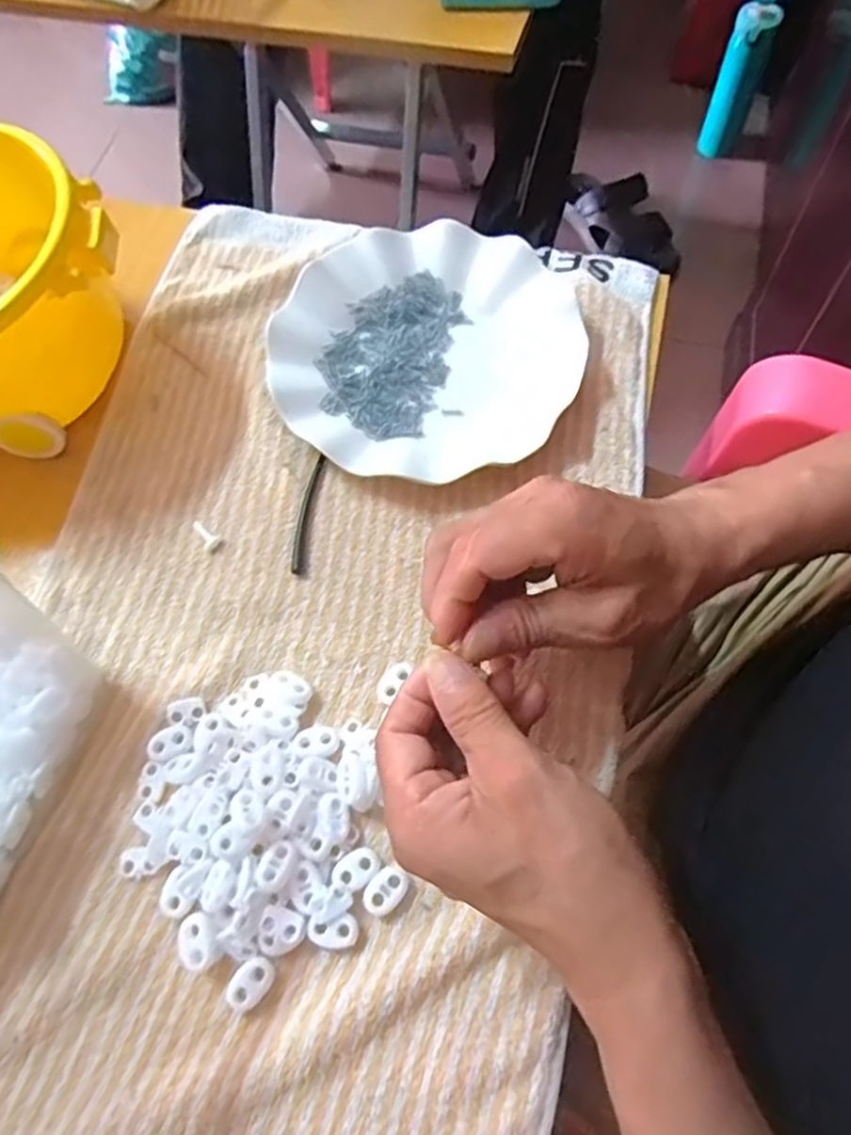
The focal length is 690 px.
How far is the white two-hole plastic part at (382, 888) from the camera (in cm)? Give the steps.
Edges: (403, 871), (367, 912)
True span ≈ 2.4 cm
Apparent span = sqrt((403 - 367)^2 + (912 - 871)^2) = 55 px
Depth = focal length * true span / apparent span = 690 * 2.4 / 55 = 30.1 cm
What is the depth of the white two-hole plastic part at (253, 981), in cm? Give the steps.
Edges: (269, 960), (230, 1007)
True span ≈ 2.6 cm
Apparent span = sqrt((269 - 230)^2 + (1007 - 960)^2) = 61 px
Depth = focal length * true span / apparent span = 690 * 2.6 / 61 = 29.4 cm
